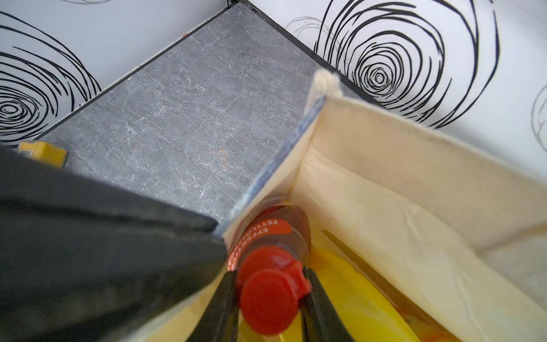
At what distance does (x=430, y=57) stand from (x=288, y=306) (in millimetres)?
424

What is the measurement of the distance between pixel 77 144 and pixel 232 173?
301mm

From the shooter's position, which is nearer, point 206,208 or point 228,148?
point 206,208

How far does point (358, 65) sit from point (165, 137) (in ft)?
1.388

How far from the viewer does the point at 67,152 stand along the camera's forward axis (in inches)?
14.05

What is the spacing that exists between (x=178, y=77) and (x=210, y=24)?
0.519 ft

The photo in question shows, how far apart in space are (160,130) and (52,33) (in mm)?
235

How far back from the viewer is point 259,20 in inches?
18.30

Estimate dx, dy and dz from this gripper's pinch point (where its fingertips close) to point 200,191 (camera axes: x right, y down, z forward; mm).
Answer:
(-119, -15, 243)

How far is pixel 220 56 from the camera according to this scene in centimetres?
43.1

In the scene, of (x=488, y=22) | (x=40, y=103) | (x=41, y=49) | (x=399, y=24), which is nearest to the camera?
(x=488, y=22)

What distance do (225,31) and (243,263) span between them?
1.679 ft

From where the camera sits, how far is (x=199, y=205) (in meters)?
0.332

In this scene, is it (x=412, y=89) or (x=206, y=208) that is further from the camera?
(x=412, y=89)

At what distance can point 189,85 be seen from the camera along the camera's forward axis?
406mm

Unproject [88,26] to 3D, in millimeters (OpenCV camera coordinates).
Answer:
(-344, -257, 366)

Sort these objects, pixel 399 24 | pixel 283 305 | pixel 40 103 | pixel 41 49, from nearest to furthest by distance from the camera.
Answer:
pixel 283 305
pixel 399 24
pixel 41 49
pixel 40 103

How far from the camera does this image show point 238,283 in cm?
8.2

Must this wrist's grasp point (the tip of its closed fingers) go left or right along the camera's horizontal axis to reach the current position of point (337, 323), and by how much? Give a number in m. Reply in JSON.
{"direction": "right", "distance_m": 0.022}

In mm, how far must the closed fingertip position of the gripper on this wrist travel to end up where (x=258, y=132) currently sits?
304

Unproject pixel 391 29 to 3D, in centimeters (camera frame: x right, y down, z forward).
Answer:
(21.7, -22.9, 33.3)

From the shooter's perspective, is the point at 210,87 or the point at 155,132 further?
the point at 210,87

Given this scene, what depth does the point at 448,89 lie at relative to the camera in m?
0.326

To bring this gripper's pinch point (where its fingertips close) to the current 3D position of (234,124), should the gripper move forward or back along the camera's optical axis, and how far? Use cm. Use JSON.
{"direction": "forward", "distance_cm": 28.5}

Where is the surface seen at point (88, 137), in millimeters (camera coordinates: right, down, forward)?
(-344, -58, 367)

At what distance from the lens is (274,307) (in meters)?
0.074

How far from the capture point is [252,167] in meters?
0.353
